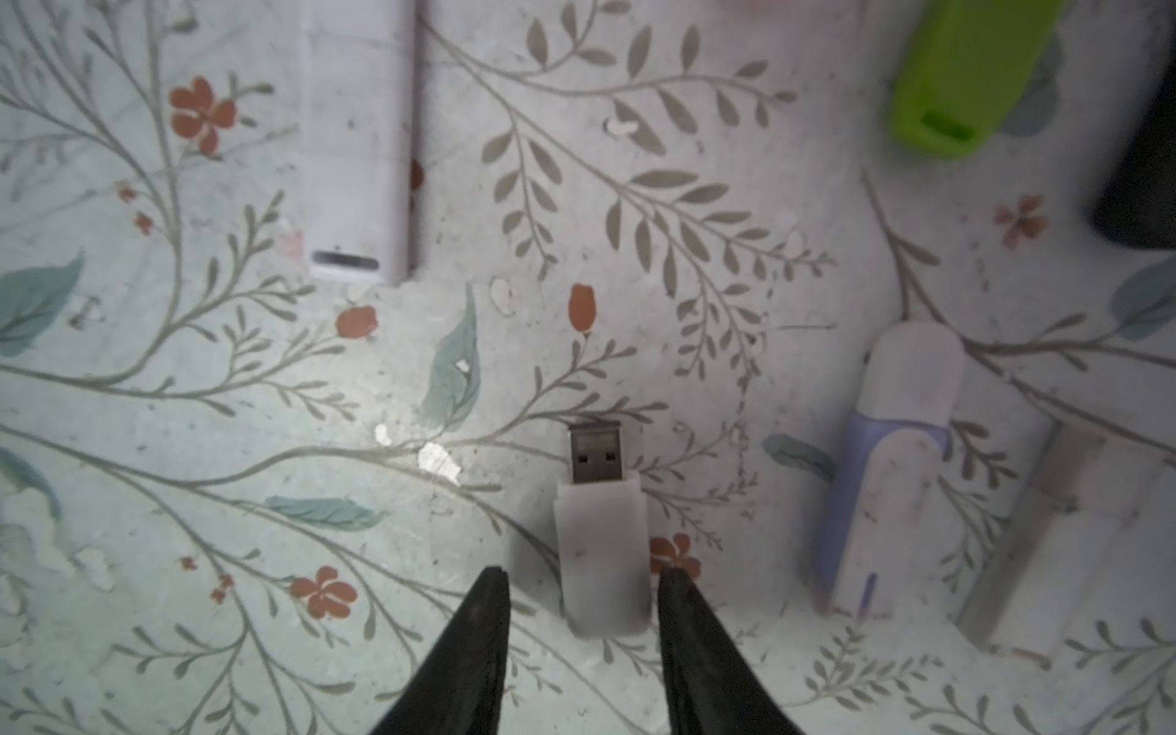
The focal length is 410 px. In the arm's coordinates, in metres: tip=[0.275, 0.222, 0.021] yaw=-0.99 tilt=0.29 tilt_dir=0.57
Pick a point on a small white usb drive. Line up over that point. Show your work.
Small white usb drive: pixel (601, 548)
Spot straight below the gripper: (585, 592)
Offset right in the picture ≈ 0.004 m
Offset up in the picture ≈ 0.011 m
Picture right, in the arm's axes = (cos(yaw), sin(yaw)) = (cos(-0.99), sin(-0.99)) = (0.549, -0.836)
Picture up, in the arm's axes = (-sin(yaw), cos(yaw)) = (0.836, 0.549)
Move = offset right × picture right + offset up × picture up = 0.004 × (0.549, -0.836) + 0.011 × (0.836, 0.549) = (0.011, 0.003) m
Goal = tip + move = (0.275, 0.222) + (0.011, 0.003) = (0.286, 0.225) m
Length of the move = √(0.011² + 0.003²) = 0.011 m
Already lined up (within 0.02 m)? 0.011 < 0.02, so yes
